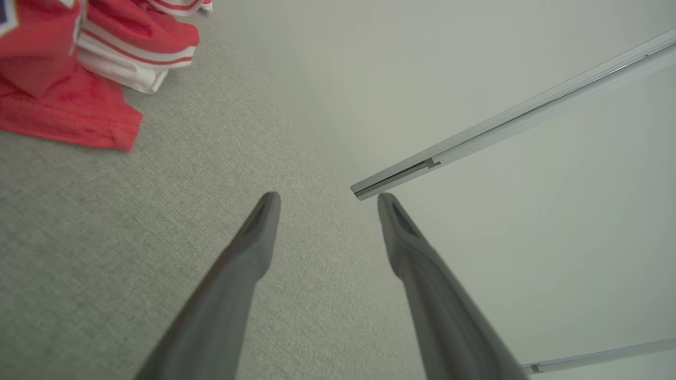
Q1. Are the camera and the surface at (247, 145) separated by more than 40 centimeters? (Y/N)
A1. N

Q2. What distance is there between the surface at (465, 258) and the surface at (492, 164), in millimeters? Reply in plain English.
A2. The segment joining the surface at (465, 258) and the surface at (492, 164) has a length of 340 millimeters.

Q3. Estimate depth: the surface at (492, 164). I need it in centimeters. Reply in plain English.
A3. In camera coordinates, the surface at (492, 164) has a depth of 68.6 centimeters.

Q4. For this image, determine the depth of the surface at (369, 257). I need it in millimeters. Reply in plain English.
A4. From the viewpoint of this photo, the surface at (369, 257) is 378 millimeters away.

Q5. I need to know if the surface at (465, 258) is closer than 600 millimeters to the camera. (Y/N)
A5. N

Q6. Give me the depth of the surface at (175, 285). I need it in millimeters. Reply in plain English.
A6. Relative to the camera, the surface at (175, 285) sits at a depth of 151 millimeters.

